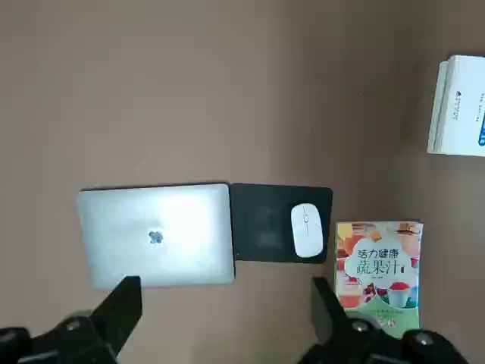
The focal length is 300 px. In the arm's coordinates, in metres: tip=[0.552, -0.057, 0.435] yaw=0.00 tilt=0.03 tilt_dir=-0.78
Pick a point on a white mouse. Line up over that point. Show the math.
White mouse: at (306, 230)
Spot straight below the gripper: (238, 178)
Error right in the image ≈ 0.135 m
Error up in the image ≈ -0.099 m
Image right, in the arm's axes = (cos(yaw), sin(yaw)) = (cos(0.00), sin(0.00)) = (1.000, 0.000)
Image up, in the arm's axes = (-sin(yaw), cos(yaw)) = (0.000, 1.000)
Move = error right × image right + error up × image up = 0.135 × (1.000, 0.000) + (-0.099) × (0.000, 1.000) = (0.135, -0.099) m
New position = tip + move = (0.552, -0.057) + (0.135, -0.099) = (0.687, -0.156) m
Length of the move = √(0.135² + (-0.099)²) = 0.167 m
Already lined up (within 0.02 m)? 0.167 ≥ 0.02, so no
